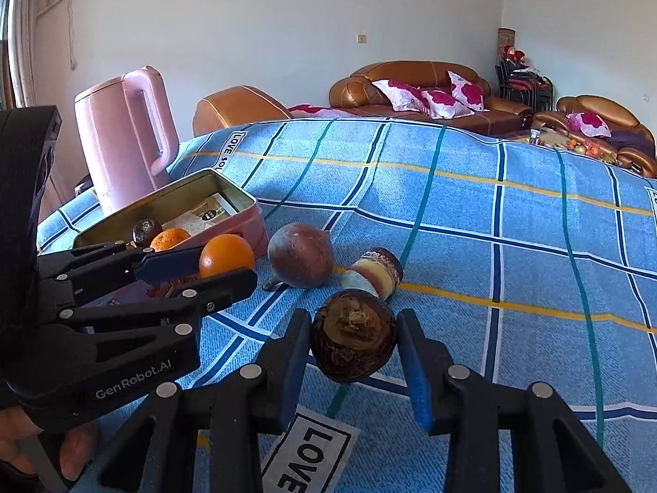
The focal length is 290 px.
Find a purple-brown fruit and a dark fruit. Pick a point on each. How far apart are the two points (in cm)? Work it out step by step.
Purple-brown fruit: pixel (300, 252), depth ≈ 18.6 cm
Dark fruit: pixel (354, 328), depth ≈ 10.8 cm
Difference in the image plane ≈ 4.4 cm
Depth difference = 18.6 - 10.8 = 7.8 cm
Total distance = √(difference in the image plane² + depth difference²) = √(4.4² + 7.8²) = 9.0 cm
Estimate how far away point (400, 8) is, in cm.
217.8
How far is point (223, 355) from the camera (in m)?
0.16
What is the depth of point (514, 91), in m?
2.83
